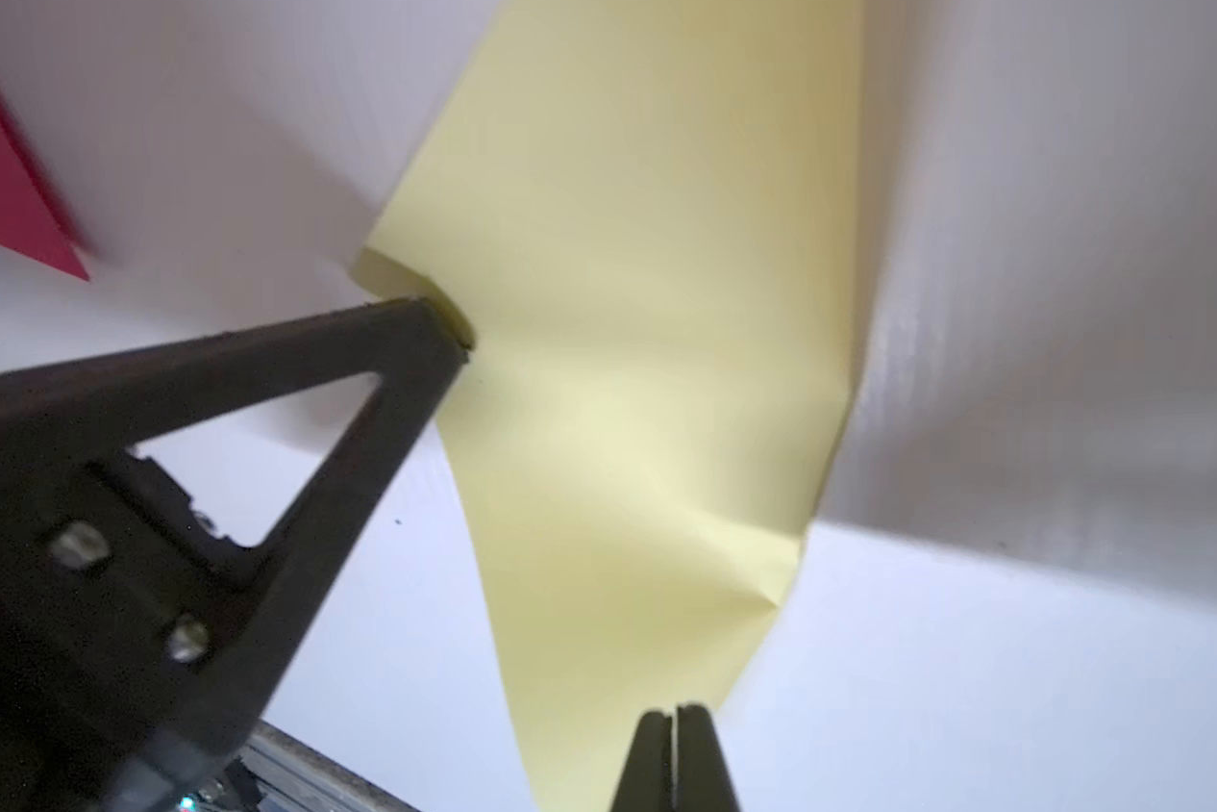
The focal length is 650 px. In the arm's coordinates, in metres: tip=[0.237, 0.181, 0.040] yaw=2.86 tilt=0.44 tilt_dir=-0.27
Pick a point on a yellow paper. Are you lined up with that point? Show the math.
Yellow paper: at (624, 207)
Spot straight below the gripper: (749, 583)
Gap right in the picture ~ -0.023 m
Gap up in the picture ~ 0.065 m
Picture right, in the arm's axes = (cos(yaw), sin(yaw)) = (cos(2.86), sin(2.86)) = (-0.961, 0.278)
Picture up, in the arm's axes = (-sin(yaw), cos(yaw)) = (-0.278, -0.961)
Move = gap right * picture right + gap up * picture up = -0.023 * (-0.961, 0.278) + 0.065 * (-0.278, -0.961) = (0.004, -0.069) m
Goal = tip + move = (0.237, 0.181) + (0.004, -0.069) = (0.241, 0.112) m
Length of the move = sqrt(0.004**2 + (-0.069)**2) = 0.069 m
Lined up (within 0.02 m)? 0.069 >= 0.02, so no
